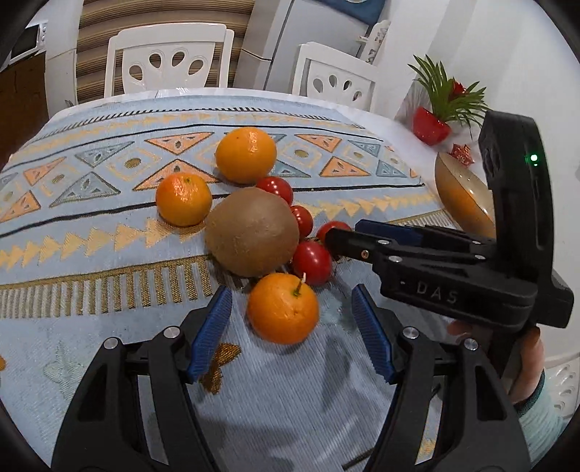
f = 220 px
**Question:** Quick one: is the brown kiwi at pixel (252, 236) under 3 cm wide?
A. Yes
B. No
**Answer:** B.

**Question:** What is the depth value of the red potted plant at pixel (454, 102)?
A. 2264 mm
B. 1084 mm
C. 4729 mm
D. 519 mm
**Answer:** D.

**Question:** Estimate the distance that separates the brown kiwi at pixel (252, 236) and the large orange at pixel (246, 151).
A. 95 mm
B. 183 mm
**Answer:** A.

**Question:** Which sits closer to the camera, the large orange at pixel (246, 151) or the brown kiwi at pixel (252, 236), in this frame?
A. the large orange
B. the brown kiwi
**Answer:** B.

